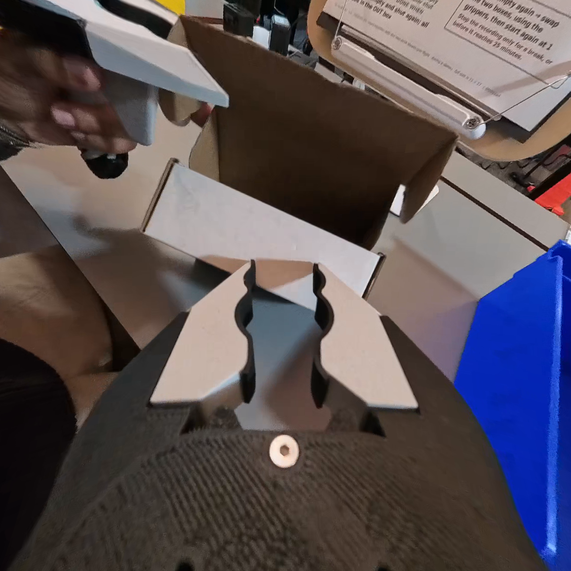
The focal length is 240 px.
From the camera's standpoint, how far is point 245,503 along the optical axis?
43 mm

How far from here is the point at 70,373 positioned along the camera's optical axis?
247 millimetres

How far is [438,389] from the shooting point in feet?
0.217

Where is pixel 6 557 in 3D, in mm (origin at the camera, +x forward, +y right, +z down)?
(145, -169, 165)

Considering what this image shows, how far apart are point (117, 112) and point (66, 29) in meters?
0.040

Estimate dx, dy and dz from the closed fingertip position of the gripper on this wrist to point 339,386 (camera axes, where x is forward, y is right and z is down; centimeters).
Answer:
(-8.5, 1.5, 4.3)

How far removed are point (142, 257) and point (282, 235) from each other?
0.551 ft

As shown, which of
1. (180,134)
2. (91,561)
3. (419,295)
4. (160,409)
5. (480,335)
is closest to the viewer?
(91,561)

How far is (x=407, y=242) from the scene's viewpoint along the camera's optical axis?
353 millimetres

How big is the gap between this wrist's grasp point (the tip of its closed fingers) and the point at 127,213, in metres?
0.215

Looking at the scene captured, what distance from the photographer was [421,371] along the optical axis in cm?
7.1

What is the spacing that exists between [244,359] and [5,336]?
318mm

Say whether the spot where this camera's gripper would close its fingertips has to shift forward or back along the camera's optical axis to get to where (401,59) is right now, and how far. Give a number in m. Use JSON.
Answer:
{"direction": "forward", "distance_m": 0.123}

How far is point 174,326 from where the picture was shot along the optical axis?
87 millimetres

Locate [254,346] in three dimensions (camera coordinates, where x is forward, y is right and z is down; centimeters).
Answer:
(22.3, -2.9, 5.7)

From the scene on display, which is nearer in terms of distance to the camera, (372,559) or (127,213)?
(372,559)

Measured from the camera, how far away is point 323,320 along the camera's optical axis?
4.23 inches

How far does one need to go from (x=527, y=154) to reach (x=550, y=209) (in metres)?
3.029

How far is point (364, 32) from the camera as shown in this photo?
0.934ft

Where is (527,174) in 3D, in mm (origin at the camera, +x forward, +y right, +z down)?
(2425, 2446, -1121)

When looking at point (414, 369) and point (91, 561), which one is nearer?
point (91, 561)

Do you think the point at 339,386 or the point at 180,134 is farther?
the point at 180,134

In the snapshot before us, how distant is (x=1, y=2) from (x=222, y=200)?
117 mm

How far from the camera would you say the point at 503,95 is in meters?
0.245

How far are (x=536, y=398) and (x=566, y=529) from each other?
0.519ft

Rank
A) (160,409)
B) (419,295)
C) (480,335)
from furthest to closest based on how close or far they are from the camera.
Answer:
(419,295) → (480,335) → (160,409)

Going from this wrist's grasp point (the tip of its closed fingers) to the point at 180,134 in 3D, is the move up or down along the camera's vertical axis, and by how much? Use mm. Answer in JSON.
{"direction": "up", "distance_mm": 212}
